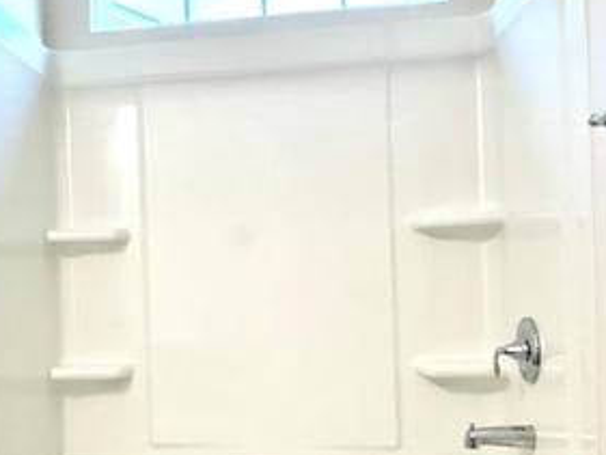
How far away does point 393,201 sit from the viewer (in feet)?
8.19

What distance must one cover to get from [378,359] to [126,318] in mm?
855

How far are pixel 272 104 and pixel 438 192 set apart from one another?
61 centimetres

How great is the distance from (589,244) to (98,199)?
1.54m

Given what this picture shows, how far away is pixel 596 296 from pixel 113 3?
1858 millimetres

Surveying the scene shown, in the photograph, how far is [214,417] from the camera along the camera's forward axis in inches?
96.3

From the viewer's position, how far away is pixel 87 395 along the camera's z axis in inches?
96.6

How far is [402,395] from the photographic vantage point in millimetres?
2437

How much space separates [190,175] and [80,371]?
76 centimetres

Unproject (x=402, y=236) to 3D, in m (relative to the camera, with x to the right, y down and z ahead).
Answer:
(0.30, 0.03, 2.49)

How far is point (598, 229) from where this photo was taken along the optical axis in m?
1.73

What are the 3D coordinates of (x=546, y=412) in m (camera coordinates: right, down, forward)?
(0.61, 0.48, 2.01)

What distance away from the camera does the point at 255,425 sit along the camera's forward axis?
244 cm

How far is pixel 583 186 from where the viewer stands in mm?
1791

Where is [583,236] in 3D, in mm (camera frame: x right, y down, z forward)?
(608, 26, 1788)

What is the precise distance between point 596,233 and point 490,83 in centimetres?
89

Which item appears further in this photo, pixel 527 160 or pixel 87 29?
pixel 87 29

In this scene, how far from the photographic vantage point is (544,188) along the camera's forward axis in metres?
2.06

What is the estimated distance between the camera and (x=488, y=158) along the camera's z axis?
2.49 metres
